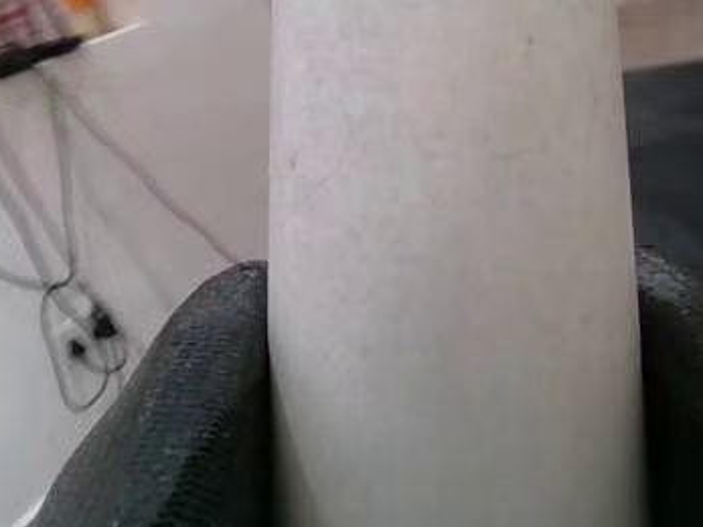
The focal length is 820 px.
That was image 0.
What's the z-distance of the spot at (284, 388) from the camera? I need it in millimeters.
73 mm

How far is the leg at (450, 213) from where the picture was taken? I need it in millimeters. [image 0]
67 mm

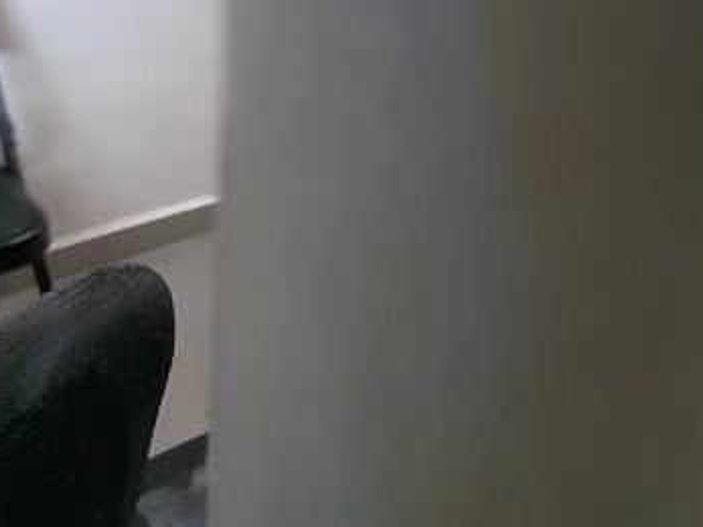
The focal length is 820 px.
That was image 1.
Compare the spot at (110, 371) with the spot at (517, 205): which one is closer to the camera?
the spot at (517, 205)

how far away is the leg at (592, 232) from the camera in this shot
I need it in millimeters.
34 mm

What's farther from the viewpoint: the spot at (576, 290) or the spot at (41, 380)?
the spot at (41, 380)

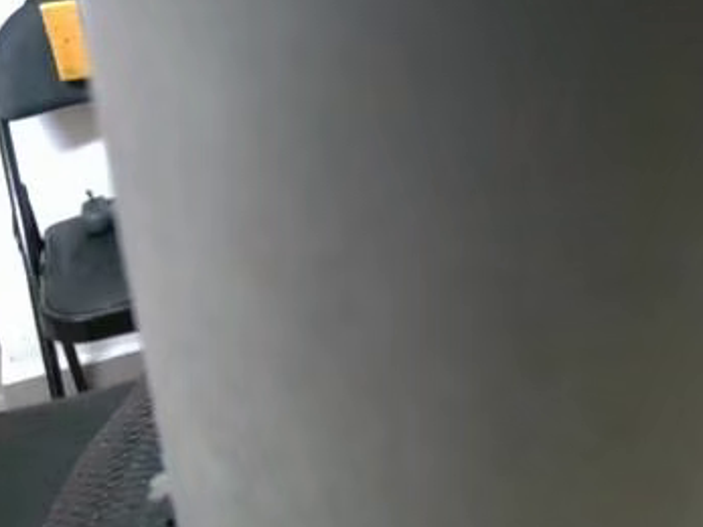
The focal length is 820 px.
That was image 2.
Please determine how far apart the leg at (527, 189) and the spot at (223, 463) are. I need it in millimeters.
32 mm

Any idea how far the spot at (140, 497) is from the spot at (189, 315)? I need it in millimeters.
21 mm

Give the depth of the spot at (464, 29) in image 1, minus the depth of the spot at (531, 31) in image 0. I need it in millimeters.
-36 mm

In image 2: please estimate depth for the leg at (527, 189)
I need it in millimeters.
45 mm

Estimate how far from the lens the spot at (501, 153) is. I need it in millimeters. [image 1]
34 mm

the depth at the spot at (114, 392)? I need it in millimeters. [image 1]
78 mm

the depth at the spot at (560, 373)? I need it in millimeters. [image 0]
68 mm

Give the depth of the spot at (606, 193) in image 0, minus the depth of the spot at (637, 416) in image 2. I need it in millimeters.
21 mm

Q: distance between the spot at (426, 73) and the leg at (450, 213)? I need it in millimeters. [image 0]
12 mm

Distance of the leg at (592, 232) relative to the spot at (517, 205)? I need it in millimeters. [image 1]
3 mm

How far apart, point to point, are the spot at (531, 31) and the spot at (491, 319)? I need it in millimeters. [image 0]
25 mm

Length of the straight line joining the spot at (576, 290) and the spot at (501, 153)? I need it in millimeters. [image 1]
7 mm

